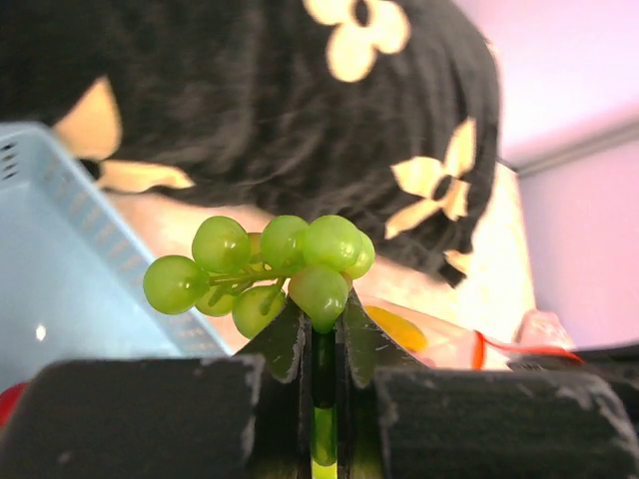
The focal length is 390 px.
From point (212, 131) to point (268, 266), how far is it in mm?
209

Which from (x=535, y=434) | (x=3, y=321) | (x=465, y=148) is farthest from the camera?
(x=465, y=148)

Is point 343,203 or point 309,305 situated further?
point 343,203

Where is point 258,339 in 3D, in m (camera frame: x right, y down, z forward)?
(-0.015, 0.023, 0.090)

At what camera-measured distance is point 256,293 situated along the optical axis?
134mm

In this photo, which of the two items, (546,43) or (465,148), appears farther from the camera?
(546,43)

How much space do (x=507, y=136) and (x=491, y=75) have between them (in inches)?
16.27

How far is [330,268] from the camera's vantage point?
0.117 metres

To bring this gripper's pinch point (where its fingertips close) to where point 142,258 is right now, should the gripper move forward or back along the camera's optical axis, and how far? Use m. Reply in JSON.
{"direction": "forward", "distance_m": 0.138}

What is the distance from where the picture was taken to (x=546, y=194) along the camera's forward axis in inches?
36.05

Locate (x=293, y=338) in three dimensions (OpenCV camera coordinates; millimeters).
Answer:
(-7, 23, 90)

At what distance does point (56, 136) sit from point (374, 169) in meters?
0.264

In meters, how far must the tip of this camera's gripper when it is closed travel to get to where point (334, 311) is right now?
0.042

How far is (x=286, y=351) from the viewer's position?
0.082 meters

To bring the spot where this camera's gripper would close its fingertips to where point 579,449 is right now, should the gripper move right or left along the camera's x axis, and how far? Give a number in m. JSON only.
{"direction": "right", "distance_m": 0.019}

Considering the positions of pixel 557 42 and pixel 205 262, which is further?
pixel 557 42

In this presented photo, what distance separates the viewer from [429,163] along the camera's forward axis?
0.409 m

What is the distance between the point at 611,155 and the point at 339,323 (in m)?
0.968

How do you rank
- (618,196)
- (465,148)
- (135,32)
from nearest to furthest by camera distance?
(135,32), (465,148), (618,196)

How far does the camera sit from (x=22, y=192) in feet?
1.024

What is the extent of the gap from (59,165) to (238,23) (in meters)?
0.159

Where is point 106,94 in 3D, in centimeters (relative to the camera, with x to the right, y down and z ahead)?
(-14.3, -9.6, 25.3)

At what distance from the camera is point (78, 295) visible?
0.319 metres

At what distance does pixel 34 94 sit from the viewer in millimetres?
234

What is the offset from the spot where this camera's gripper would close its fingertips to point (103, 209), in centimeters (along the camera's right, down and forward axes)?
(-15.7, -4.1, 12.4)

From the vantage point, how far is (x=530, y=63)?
64.0 cm

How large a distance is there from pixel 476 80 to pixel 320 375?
0.436 meters
